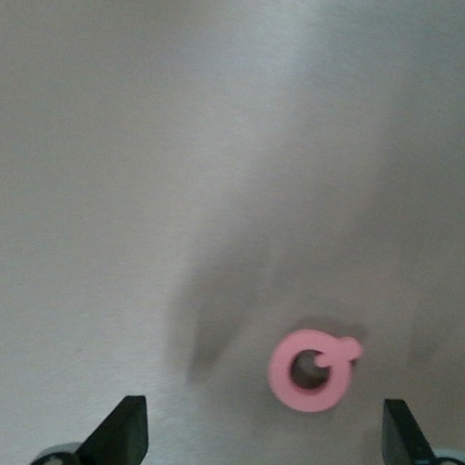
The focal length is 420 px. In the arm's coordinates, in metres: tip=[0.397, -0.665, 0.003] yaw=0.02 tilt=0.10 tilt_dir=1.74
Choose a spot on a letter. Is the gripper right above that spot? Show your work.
Letter: pixel (312, 373)
Going straight down, the gripper lands at: (267, 410)
Error right in the picture: about 0.019 m
Error up in the picture: about 0.016 m
Picture right, in the arm's axes = (cos(yaw), sin(yaw)) = (cos(0.02), sin(0.02)) = (1.000, 0.020)
Picture up, in the arm's axes = (-sin(yaw), cos(yaw)) = (-0.020, 1.000)
Move = error right * picture right + error up * picture up = 0.019 * (1.000, 0.020) + 0.016 * (-0.020, 1.000) = (0.019, 0.016) m
Target = tip + move = (0.397, -0.665) + (0.019, 0.016) = (0.416, -0.649) m
Length of the move = sqrt(0.019^2 + 0.016^2) = 0.025 m
Lined up (within 0.02 m)? 0.025 >= 0.02, so no
